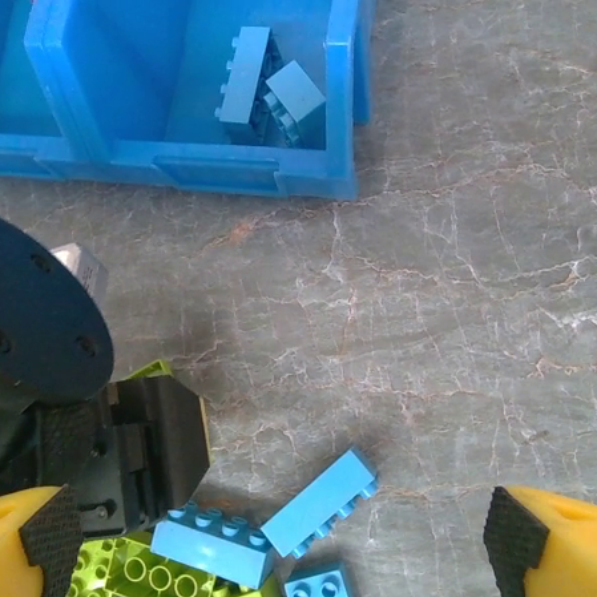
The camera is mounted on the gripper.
Depth-wise, along the approach, the blue bin tray at (x=209, y=165) lies in front of the fingers by 226 millimetres.
The arm's lateral step to align the jaws with the blue bin tray at (x=209, y=165) is 39 millimetres left.
In the wrist camera image, the vertical offset of the blue bin tray at (x=209, y=165) from the gripper's pointing line is 21 millimetres up.
